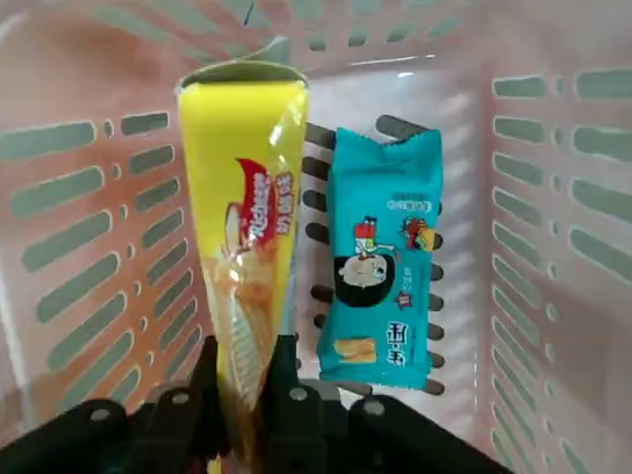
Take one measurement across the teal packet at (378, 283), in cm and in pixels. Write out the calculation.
True span ≈ 11.8 cm
Opposite edges: (372, 382), (387, 144)
Span in the image = √((387 - 372)² + (382 - 144)²) = 238 px
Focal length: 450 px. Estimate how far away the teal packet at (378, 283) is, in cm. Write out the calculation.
Distance = focal length · true span / span in the image = 450 · 11.8 / 238 = 22.3 cm
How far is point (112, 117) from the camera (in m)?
0.174
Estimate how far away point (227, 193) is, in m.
0.118
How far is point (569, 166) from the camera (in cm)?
14.8
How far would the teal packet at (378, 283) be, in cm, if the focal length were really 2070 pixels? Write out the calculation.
Distance = focal length · true span / span in the image = 2070 · 11.8 / 238 = 102.6 cm
